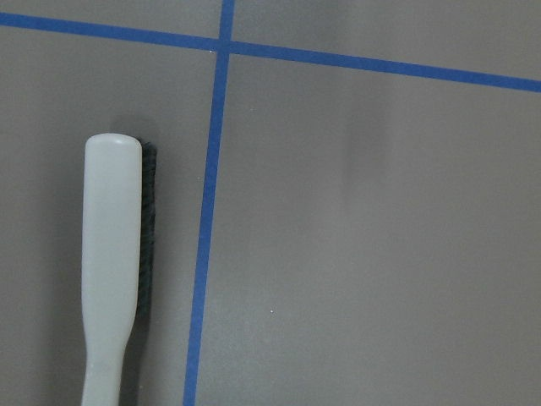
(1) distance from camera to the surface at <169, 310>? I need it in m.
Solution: 0.325 m
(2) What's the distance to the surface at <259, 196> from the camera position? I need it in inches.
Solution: 12.8 in
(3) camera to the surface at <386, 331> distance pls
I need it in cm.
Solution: 33.7 cm
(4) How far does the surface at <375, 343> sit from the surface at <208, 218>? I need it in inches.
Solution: 7.1 in
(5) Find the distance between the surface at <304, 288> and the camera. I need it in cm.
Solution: 33.1 cm
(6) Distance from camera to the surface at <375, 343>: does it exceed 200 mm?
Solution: Yes
